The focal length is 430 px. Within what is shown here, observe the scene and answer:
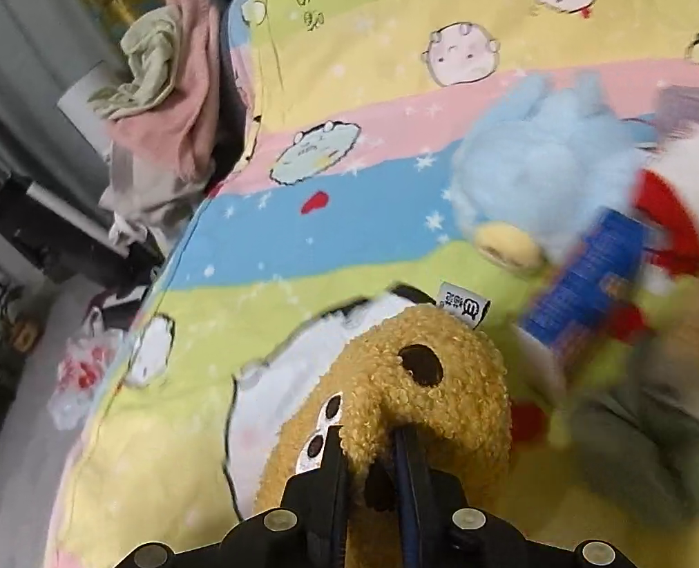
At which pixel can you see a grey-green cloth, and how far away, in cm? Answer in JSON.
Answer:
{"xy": [671, 464], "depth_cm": 10.2}

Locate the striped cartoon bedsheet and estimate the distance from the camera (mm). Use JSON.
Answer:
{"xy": [374, 61], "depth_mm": 416}

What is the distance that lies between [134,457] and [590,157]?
1.065ft

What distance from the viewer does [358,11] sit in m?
0.40

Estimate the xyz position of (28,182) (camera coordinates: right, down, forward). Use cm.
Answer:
(-88.0, -30.3, 90.7)

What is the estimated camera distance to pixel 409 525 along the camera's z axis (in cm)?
7.3

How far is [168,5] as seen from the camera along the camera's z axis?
0.45m

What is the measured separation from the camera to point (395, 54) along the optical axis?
40.4 centimetres

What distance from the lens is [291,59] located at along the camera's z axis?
448 mm

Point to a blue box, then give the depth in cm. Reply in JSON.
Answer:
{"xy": [588, 276], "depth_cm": 14.1}

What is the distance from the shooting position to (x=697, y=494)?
9.2cm

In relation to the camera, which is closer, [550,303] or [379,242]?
[550,303]

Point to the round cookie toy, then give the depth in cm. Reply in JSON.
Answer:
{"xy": [409, 408], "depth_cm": 11.1}

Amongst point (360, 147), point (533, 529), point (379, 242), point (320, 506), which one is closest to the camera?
point (320, 506)

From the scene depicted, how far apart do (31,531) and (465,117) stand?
1576 millimetres

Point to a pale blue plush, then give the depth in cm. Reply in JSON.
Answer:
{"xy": [547, 166], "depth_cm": 16.4}

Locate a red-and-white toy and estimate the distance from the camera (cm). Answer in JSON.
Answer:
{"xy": [671, 215], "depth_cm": 13.7}

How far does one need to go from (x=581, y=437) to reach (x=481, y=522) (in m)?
0.08

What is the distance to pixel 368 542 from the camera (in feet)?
0.31

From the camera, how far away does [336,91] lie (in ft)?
1.46

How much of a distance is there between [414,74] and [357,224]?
21.0 cm

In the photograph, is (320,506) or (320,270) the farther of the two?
(320,270)

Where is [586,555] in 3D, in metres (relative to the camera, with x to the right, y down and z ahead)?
(0.044, 0.050, 0.059)
